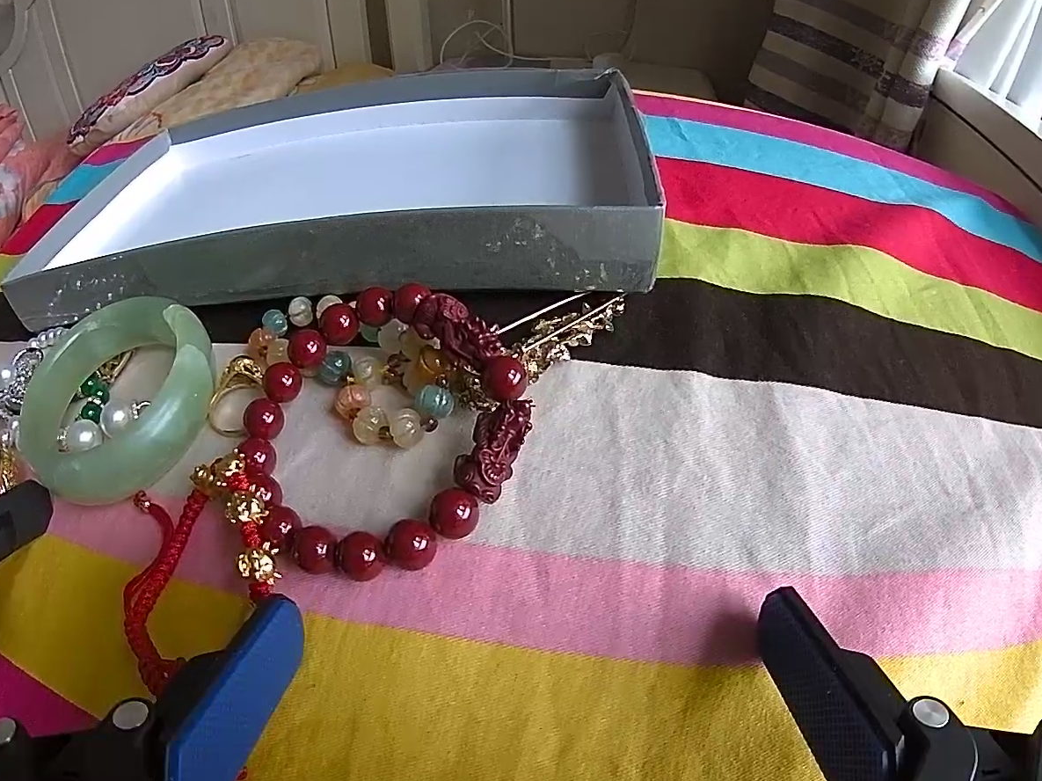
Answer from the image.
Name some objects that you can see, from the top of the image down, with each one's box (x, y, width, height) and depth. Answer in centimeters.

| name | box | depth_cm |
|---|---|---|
| yellow pillow | [295, 62, 100, 31] | 79.6 |
| gray cardboard box | [3, 69, 661, 261] | 21.5 |
| gold hairpin | [451, 294, 175, 116] | 15.8 |
| green jade bangle | [18, 296, 197, 210] | 12.7 |
| gold ring | [207, 355, 57, 82] | 14.9 |

